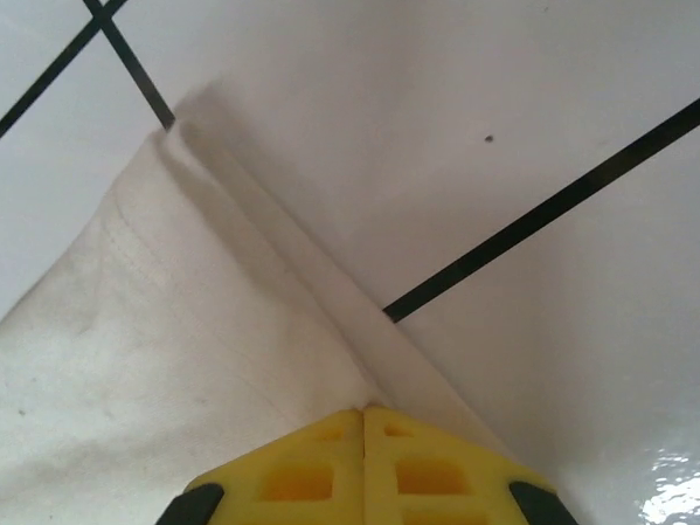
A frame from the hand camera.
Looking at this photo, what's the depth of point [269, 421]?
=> Roughly 10.2 cm.
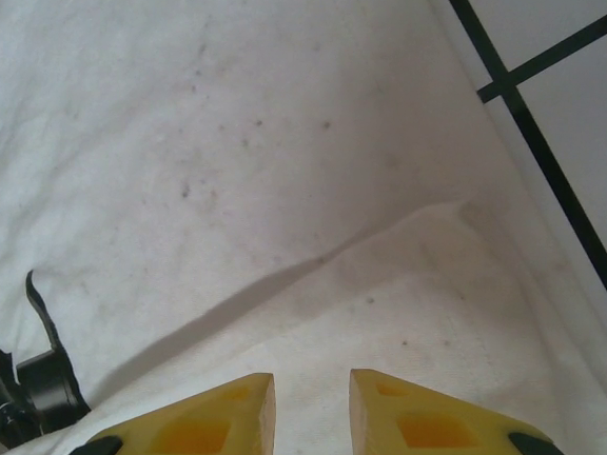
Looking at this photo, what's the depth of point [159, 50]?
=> Roughly 15.7 cm.
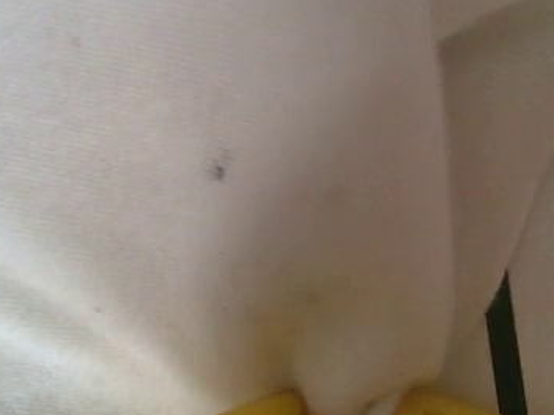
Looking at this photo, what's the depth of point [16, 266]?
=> Roughly 11.6 cm.
